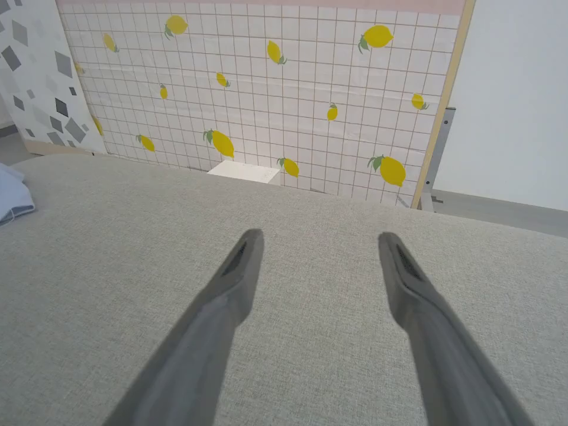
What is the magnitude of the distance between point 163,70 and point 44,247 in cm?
82.4

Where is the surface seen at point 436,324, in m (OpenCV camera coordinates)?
(0.037, 0.027, 0.067)

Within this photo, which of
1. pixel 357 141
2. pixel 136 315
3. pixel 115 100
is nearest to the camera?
pixel 136 315

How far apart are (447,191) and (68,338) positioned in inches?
43.71

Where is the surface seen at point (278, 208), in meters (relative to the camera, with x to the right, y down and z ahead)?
(-0.006, -0.006, 0.411)

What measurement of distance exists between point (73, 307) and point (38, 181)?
32.0 centimetres

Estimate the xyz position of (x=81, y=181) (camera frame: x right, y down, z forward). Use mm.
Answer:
(-317, -50, 483)

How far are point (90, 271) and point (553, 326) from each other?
451 mm

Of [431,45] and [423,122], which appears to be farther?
[423,122]

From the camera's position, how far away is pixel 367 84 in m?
0.78

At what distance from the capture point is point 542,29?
691 millimetres

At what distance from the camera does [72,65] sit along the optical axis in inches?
43.43

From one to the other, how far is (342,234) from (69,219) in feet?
1.13

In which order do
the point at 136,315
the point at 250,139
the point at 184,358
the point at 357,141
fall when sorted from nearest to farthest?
the point at 184,358
the point at 136,315
the point at 357,141
the point at 250,139

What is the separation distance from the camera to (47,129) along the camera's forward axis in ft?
4.44

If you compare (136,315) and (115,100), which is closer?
(136,315)

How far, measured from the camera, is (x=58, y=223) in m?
0.38

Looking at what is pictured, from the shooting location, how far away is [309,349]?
23.3 cm

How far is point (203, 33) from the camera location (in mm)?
869

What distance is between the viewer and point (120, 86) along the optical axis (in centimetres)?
108.0

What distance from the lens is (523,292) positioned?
0.28m

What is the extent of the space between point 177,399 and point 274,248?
0.904 ft

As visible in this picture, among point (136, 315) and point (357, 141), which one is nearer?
point (136, 315)
